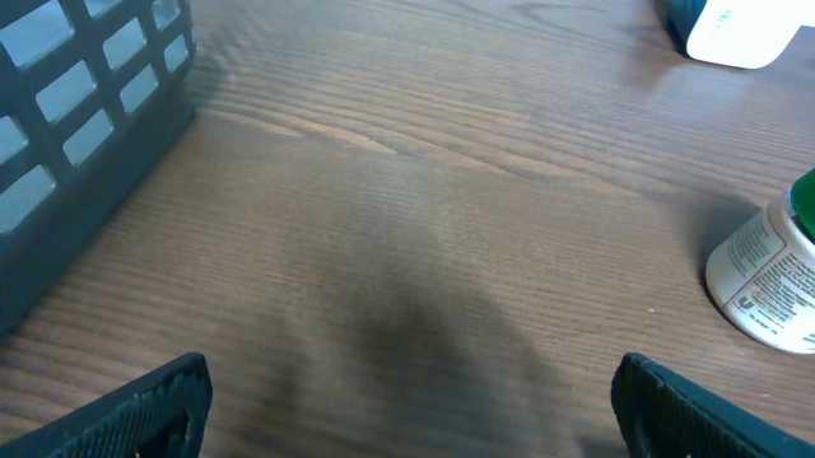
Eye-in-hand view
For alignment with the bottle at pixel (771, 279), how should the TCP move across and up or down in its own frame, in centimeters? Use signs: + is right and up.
[+16.5, -3.1]
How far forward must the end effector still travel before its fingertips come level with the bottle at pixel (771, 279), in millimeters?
87
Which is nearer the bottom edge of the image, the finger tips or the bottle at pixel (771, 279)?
the finger tips
